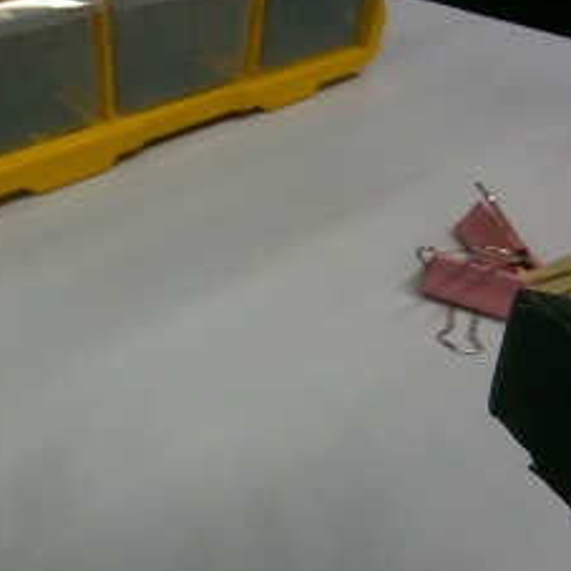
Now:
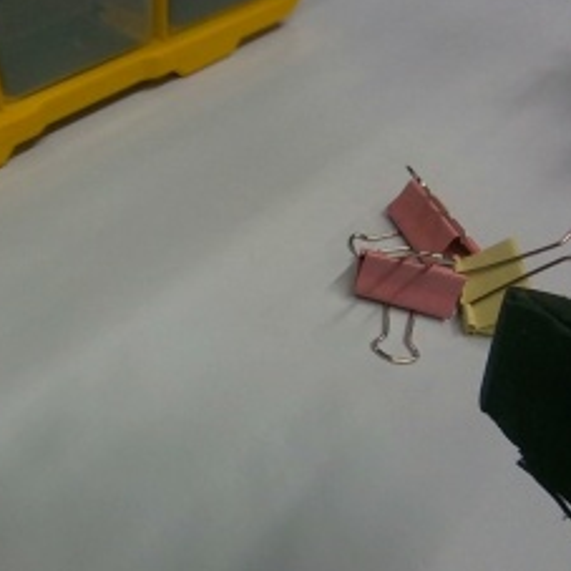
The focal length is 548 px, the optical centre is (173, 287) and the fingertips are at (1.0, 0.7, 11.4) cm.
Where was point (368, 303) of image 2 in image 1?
[435, 302]
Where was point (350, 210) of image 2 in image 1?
[420, 227]
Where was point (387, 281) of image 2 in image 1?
[454, 281]
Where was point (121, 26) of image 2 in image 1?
[216, 64]
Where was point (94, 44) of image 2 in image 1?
[192, 77]
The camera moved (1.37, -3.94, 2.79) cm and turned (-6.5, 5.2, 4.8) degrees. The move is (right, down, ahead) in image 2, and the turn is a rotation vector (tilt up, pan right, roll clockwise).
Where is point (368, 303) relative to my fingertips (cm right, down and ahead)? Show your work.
Match in image 1: (435, 302)
Lens distortion: small
Without the rotation = (435, 302) rotated by (6.5, -5.2, -4.8) degrees = (375, 221)
Disparity in y = 221 - 303 = -82 px
Pixels from centre = 221 - 287 = -66 px
Depth = (focal length * move down - pixels from centre * move ahead) / disparity = (548 * (-3.94) - (-66) * 2.79) / (-82) = (-2159.12 - (-184.14)) / (-82) = -1974.98 / (-82) = 24.1 cm
Right of the camera = (x - centre x) * depth / focal length = (368 - 173) * 24.1 / 548 = 8.6 cm
Down from the camera = (y - centre y) * depth / focal length = (303 - 287) * 24.1 / 548 = 0.7 cm
From the fingertips = (right, down, depth) - fingertips = (8.6, 0.7, 24.1) - (1.0, 0.7, 11.4) = (7.6, 0.0, 12.7) cm
Is that point where the fingertips would close? no
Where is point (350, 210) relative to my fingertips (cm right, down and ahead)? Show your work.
Match in image 1: (420, 227)
Lens distortion: small
Without the rotation = (420, 227) rotated by (6.5, -5.2, -4.8) degrees = (358, 148)
Disparity in y = 148 - 210 = -62 px
Pixels from centre = 148 - 287 = -139 px
Depth = (focal length * move down - pixels from centre * move ahead) / disparity = (548 * (-3.94) - (-139) * 2.79) / (-62) = (-2159.12 - (-387.81)) / (-62) = -1771.31 / (-62) = 28.6 cm
Right of the camera = (x - centre x) * depth / focal length = (350 - 173) * 28.6 / 548 = 9.2 cm
Down from the camera = (y - centre y) * depth / focal length = (210 - 287) * 28.6 / 548 = -4.0 cm
From the fingertips = (right, down, depth) - fingertips = (9.2, -4.0, 28.6) - (1.0, 0.7, 11.4) = (8.2, -4.7, 17.2) cm
Is that point where the fingertips would close? no
